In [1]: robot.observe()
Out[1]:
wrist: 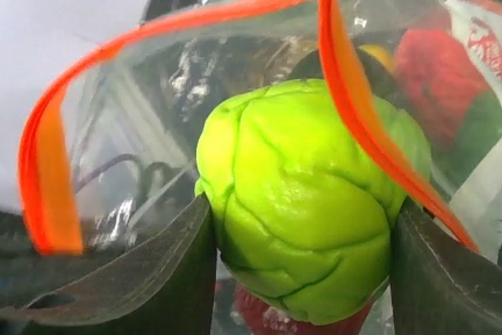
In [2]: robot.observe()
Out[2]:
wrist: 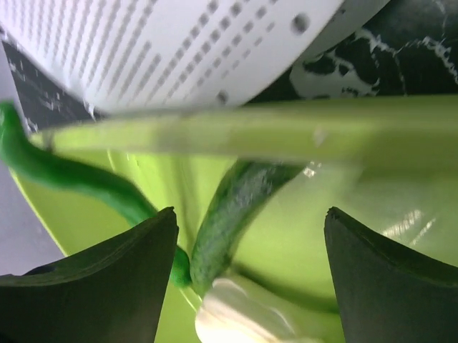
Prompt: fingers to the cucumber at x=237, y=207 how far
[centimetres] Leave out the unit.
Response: 1.7

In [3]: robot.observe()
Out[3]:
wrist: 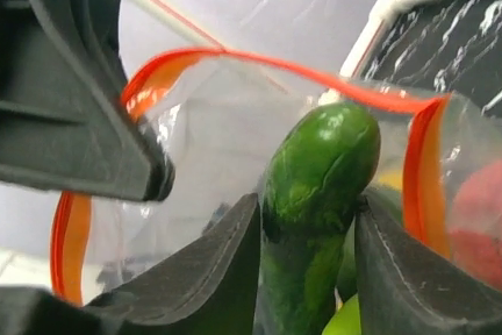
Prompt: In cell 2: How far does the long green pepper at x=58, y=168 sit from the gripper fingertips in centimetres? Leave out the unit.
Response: 9.1

